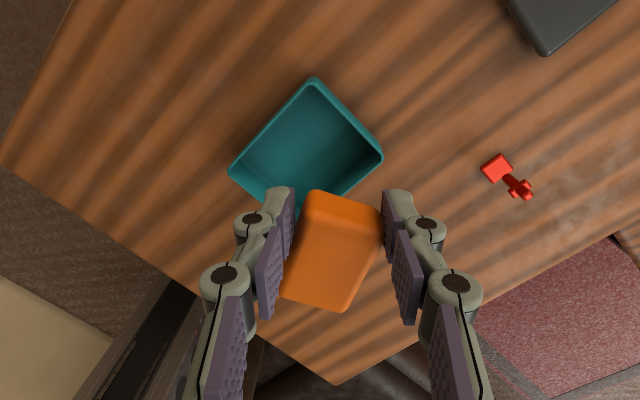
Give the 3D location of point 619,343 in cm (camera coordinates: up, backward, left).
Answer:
(-74.5, -166.3, -155.6)

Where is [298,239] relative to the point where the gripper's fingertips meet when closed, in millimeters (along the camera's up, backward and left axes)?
(-5, -1, 17)

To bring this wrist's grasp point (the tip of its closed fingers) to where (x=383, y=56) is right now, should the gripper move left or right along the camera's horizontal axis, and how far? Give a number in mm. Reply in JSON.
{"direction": "right", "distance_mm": 69}

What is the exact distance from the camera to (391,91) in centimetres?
40.4

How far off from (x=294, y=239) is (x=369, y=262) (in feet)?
0.115

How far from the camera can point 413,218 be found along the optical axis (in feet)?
0.406

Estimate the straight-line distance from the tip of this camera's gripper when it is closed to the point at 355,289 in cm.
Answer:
3.4

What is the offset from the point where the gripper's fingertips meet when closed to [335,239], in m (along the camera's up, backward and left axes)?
(-0.004, 0.002, 0.001)

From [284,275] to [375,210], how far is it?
0.173 feet

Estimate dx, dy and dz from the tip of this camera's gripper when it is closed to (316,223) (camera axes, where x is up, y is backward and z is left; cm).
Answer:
(0.3, 0.5, 0.9)

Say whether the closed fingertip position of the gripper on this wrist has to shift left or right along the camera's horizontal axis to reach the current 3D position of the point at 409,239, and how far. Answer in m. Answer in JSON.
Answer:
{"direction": "right", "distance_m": 0.024}

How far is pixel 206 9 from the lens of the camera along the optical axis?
0.371 meters

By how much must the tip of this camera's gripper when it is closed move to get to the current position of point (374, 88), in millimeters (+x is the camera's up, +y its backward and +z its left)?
(153, -264, -61)

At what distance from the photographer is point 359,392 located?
3.830ft

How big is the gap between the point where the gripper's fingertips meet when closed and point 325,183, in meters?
0.328

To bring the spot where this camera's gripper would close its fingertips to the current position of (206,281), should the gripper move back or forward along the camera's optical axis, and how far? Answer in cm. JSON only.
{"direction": "back", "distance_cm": 4.7}

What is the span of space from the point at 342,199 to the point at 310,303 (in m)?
0.054

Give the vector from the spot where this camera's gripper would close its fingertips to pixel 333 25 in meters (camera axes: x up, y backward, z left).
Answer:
(0.215, -0.233, -0.008)

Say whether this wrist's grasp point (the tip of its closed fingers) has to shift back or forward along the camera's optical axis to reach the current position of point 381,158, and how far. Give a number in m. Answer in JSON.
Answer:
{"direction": "forward", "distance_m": 0.250}

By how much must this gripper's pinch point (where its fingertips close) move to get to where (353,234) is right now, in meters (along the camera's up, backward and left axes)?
(-0.002, 0.003, -0.007)
